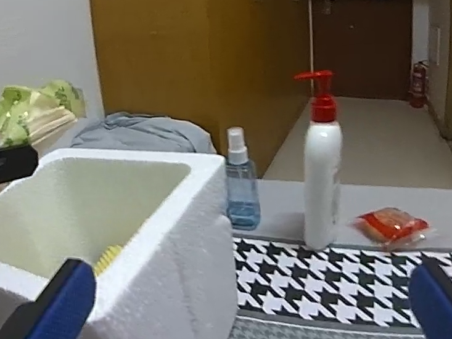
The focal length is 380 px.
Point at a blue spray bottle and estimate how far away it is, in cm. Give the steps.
Pixel: (242, 187)
Edges: (241, 128), (243, 230)
Span in pixels = sqrt((243 - 241)**2 + (230 - 128)**2) = 102 px
Physical span ~ 13.2 cm
Depth = focal length * physical span / span in pixels = 380 * 13.2 / 102 = 49.2 cm
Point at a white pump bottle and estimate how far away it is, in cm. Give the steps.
Pixel: (324, 179)
Edges: (303, 160), (342, 158)
Span in pixels = sqrt((342 - 303)**2 + (160 - 158)**2) = 39 px
Physical span ~ 4.1 cm
Depth = focal length * physical span / span in pixels = 380 * 4.1 / 39 = 39.9 cm
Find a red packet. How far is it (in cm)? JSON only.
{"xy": [392, 225], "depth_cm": 41.9}
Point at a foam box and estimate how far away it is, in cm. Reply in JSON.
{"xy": [140, 326], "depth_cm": 16.3}
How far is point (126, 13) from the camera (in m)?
1.50
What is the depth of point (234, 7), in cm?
166.9
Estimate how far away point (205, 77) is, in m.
1.51
